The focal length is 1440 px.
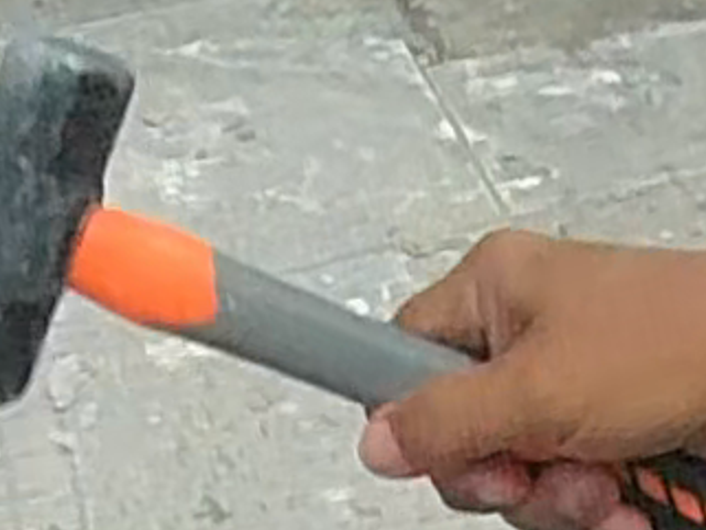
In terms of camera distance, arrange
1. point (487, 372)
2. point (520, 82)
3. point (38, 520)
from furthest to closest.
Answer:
point (520, 82) > point (38, 520) > point (487, 372)

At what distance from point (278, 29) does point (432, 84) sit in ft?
0.43

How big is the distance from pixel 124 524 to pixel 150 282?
38.1 cm

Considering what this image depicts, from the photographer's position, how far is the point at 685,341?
374mm

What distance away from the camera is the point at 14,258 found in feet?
1.33

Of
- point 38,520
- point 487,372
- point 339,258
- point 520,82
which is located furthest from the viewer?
point 520,82

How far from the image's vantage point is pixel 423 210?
929 millimetres

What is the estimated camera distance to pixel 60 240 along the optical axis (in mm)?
408

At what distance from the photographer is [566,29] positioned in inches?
42.73

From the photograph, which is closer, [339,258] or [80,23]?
[339,258]

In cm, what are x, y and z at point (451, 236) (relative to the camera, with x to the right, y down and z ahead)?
(6.2, -1.8, 90.7)

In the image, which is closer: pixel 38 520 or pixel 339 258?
pixel 38 520

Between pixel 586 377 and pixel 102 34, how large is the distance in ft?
2.52

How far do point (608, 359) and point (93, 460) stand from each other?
47.3cm

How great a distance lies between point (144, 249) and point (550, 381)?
0.402 ft

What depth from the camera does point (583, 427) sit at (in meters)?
0.37

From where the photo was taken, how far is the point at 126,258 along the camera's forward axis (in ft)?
1.36

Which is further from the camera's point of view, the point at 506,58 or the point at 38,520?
the point at 506,58

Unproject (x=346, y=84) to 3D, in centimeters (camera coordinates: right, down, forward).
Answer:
(-0.5, -12.8, 102.9)

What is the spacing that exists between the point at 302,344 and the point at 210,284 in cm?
3.1

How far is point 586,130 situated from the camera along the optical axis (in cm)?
98.7

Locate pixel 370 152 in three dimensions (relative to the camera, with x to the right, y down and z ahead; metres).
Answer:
(0.012, -0.076, 0.974)

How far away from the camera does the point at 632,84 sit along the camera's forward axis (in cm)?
102.3
